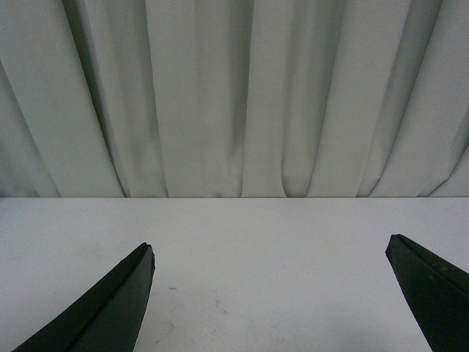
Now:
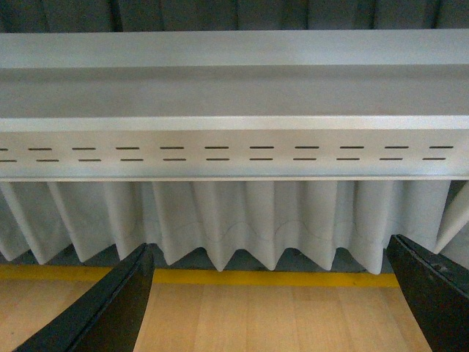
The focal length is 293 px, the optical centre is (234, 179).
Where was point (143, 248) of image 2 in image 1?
on the gripper
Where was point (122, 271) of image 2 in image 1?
on the gripper
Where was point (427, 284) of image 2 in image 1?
on the gripper
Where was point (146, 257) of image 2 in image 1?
on the gripper
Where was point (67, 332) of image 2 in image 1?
on the gripper
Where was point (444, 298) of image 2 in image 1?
on the gripper
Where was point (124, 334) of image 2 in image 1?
on the gripper
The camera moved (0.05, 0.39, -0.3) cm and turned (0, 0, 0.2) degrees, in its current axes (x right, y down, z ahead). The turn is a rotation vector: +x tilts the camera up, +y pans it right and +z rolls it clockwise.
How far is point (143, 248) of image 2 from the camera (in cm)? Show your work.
Same point in image 1: it moves with the camera, so can't triangulate
Depth by eye ≈ 9.7 cm
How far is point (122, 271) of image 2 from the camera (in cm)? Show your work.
Same point in image 1: it moves with the camera, so can't triangulate
Depth by eye ≈ 8.4 cm
